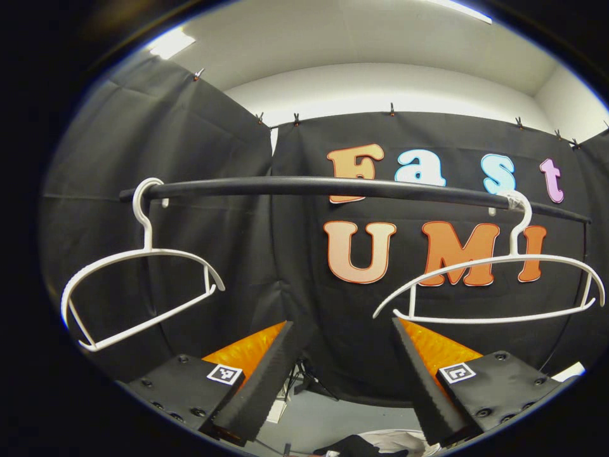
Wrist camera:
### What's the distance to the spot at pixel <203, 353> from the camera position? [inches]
approximately 22.8 in

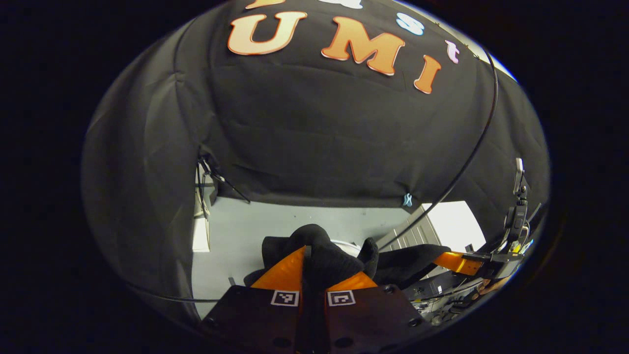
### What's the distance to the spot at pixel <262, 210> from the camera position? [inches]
approximately 43.0 in

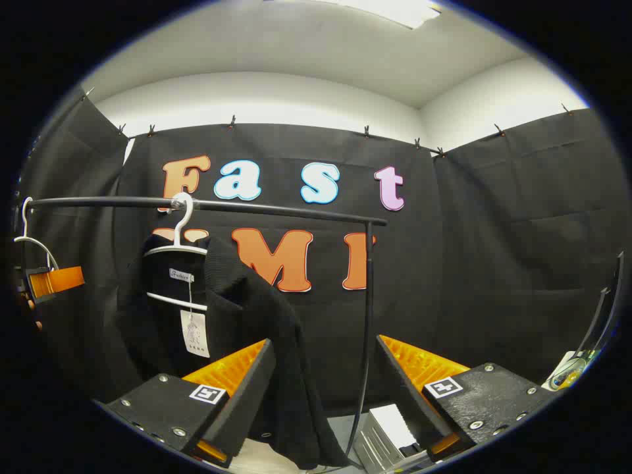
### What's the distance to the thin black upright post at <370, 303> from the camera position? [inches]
approximately 20.9 in

